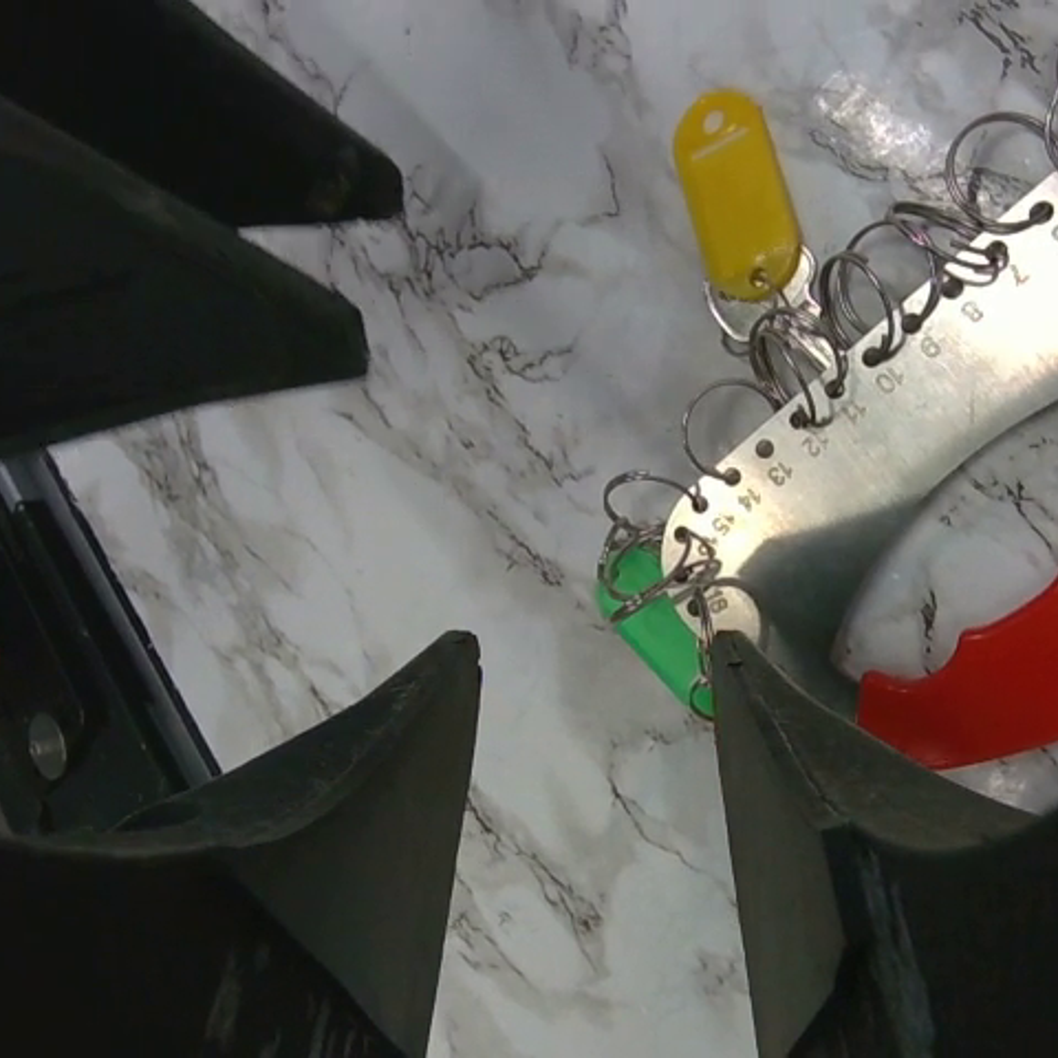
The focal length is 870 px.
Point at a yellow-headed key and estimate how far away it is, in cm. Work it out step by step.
Location: (726, 159)
Endpoints: (708, 96), (766, 297)
Size in the image = √((766 − 708)² + (297 − 96)²) = 209 px
Real size ≈ 4.9 cm
Depth = focal length × real size ÷ size in the image = 870 × 4.9 ÷ 209 = 20.4 cm
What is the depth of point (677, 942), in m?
0.223
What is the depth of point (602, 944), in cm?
23.6
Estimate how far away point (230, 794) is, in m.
0.079
